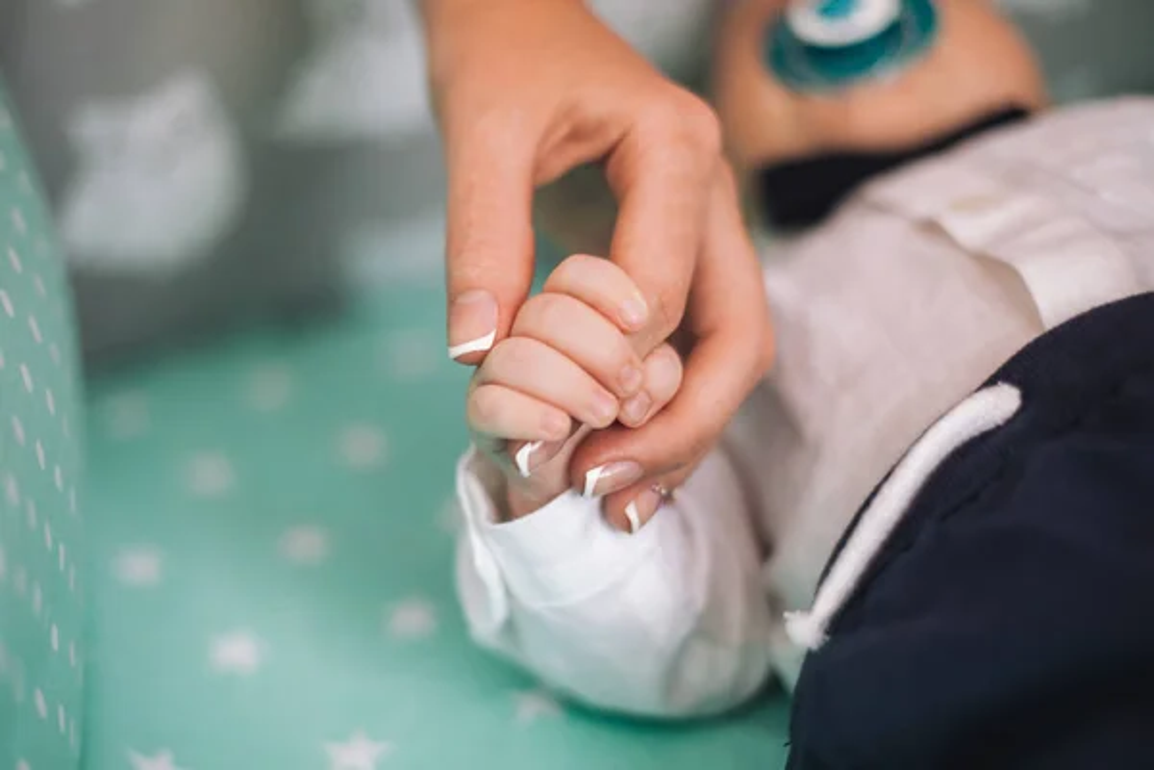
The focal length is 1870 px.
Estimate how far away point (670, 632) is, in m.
0.51
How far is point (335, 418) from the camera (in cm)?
62.9
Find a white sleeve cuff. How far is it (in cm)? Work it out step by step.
Pixel: (549, 545)
Edges: (466, 522), (633, 566)
Size in the image = √((633 - 466)² + (566 - 522)²) = 173 px
True size ≈ 4.5 cm
Distance = focal length · true size / size in the image = 1870 · 4.5 / 173 = 48.6 cm
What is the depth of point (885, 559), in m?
0.45
